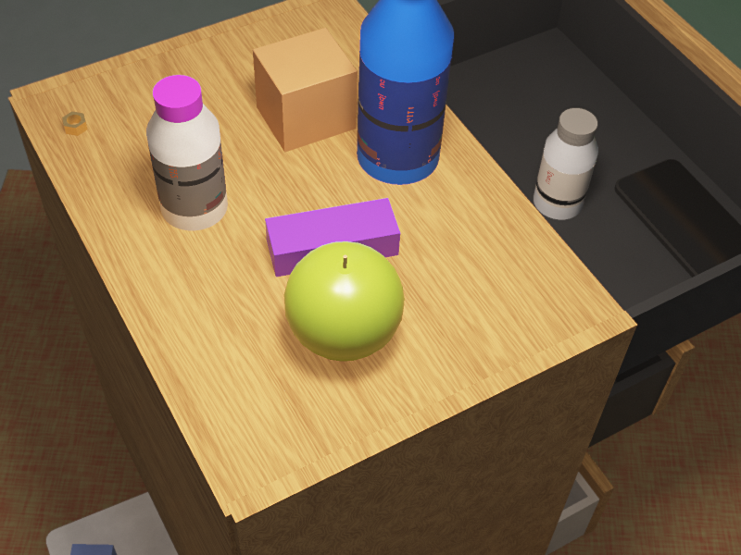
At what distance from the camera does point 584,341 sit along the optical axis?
0.693m

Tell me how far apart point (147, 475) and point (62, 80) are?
0.411 metres

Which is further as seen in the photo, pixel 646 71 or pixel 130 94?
pixel 646 71

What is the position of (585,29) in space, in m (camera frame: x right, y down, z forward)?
(0.206, -0.238, 1.019)

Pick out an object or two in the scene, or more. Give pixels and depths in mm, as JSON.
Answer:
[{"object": "block", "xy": [306, 89], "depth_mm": 749}]

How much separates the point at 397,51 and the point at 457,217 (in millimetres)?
135

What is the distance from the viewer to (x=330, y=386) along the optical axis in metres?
0.667

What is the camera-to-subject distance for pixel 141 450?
0.990 m

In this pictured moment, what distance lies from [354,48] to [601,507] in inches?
20.42

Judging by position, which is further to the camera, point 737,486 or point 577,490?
point 737,486

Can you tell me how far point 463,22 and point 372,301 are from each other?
17.32 inches

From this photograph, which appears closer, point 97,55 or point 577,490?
point 577,490

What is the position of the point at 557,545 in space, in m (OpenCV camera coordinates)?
(0.190, 0.273, 1.084)

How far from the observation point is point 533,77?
1.014 meters

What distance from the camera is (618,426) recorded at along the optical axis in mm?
907

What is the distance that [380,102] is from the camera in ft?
2.343

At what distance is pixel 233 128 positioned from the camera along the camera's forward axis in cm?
80.2

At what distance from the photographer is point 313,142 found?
2.610 feet
